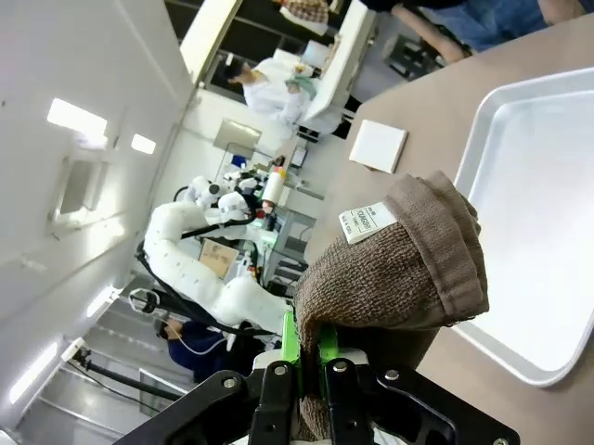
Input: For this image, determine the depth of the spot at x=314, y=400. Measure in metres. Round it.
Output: 0.11
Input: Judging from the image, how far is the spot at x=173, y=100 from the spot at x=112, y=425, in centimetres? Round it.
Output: 454
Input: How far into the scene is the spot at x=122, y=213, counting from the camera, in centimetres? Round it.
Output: 427
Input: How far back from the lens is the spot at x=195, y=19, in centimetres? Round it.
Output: 487
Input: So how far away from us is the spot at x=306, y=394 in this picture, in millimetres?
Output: 114
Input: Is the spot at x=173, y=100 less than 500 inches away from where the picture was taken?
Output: yes
